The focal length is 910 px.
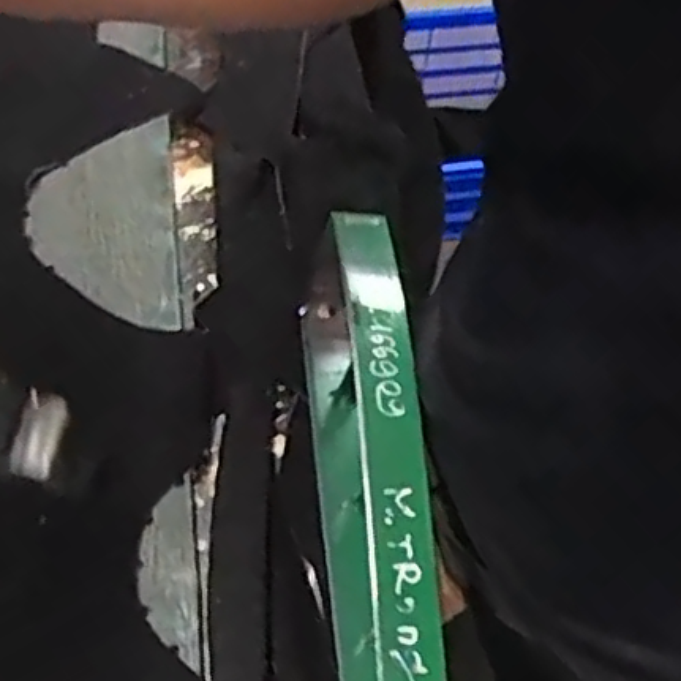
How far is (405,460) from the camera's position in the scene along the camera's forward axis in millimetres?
442

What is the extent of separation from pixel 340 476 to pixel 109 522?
131 millimetres

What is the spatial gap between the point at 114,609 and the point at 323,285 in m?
0.220

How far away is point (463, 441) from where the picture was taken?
381 millimetres

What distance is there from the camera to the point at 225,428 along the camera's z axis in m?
0.536

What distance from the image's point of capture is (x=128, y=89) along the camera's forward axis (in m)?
0.644

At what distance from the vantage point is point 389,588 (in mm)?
415

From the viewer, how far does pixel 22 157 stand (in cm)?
60.2

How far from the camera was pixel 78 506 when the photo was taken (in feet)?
1.591

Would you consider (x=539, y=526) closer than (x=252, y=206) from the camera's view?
Yes

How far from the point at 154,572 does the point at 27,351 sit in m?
0.142

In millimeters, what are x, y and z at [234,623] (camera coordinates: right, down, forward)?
(-56, 148, 468)

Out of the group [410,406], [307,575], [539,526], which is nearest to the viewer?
[539,526]

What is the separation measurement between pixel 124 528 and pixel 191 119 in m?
0.304

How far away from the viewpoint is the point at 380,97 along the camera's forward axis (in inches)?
29.19

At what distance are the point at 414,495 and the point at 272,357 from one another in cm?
16.4

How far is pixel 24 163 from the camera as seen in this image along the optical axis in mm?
606

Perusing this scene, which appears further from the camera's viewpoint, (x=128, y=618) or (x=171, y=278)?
(x=171, y=278)

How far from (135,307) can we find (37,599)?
18.2 cm

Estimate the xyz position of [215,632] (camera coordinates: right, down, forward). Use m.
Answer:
(-0.065, 0.152, 0.463)

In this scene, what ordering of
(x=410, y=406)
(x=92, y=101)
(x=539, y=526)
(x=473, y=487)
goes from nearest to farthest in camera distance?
(x=539, y=526) < (x=473, y=487) < (x=410, y=406) < (x=92, y=101)

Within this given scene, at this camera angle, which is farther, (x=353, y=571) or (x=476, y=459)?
(x=353, y=571)

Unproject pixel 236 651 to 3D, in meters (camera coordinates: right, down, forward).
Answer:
(-0.054, 0.161, 0.461)
